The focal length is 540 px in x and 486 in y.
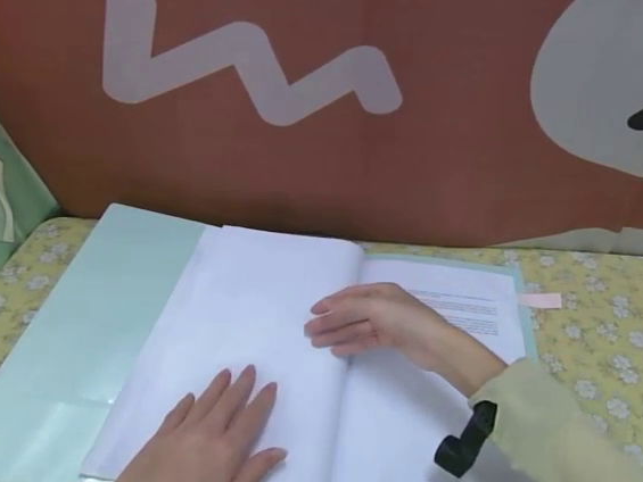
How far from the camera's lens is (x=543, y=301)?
60.9 centimetres

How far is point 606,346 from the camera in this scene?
22.55 inches

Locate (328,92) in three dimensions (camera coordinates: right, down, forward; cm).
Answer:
(0.6, -16.2, 52.5)

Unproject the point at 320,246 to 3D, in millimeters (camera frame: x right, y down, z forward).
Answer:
(0, 7, 663)

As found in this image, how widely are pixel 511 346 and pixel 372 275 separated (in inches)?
7.08

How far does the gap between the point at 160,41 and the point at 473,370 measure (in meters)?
0.428

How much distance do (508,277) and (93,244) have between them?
18.56 inches

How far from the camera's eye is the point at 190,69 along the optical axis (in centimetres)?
52.9

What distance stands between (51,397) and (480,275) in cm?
45.2

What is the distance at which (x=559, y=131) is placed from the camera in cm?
53.0

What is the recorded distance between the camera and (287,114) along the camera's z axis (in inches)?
21.61

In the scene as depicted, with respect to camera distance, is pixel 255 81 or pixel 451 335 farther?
pixel 255 81

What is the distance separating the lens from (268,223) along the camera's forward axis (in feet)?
2.199

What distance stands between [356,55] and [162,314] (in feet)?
1.094

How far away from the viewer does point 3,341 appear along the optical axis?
0.637 m

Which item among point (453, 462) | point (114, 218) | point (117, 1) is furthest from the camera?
point (114, 218)

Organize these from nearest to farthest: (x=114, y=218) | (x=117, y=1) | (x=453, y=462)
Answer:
(x=453, y=462) < (x=117, y=1) < (x=114, y=218)

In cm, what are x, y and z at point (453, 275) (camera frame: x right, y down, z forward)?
(16.0, 4.8, 64.5)

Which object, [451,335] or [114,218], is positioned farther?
[114,218]

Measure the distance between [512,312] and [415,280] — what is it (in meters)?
0.120

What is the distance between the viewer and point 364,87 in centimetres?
51.4

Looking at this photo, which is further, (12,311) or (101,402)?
(12,311)

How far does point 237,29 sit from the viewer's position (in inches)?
19.38
